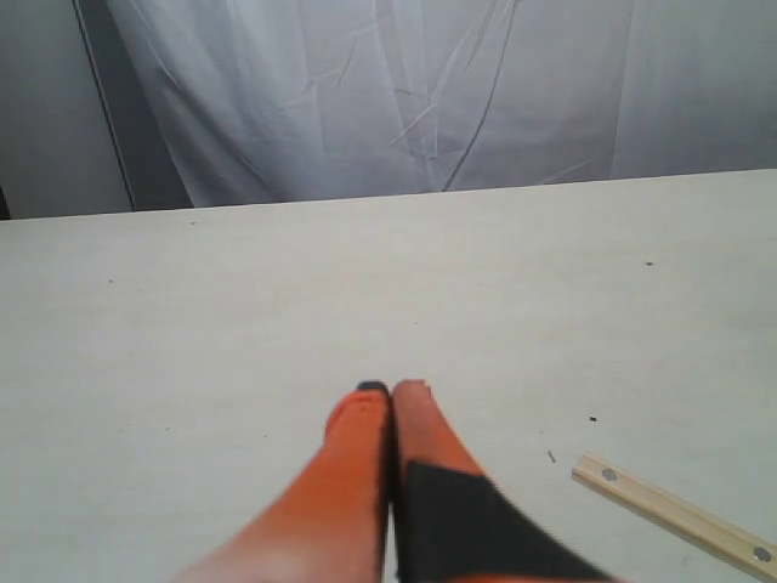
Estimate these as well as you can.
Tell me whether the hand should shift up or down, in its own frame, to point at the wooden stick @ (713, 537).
down

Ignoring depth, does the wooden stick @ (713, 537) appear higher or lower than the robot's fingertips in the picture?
lower

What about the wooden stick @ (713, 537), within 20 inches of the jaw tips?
yes

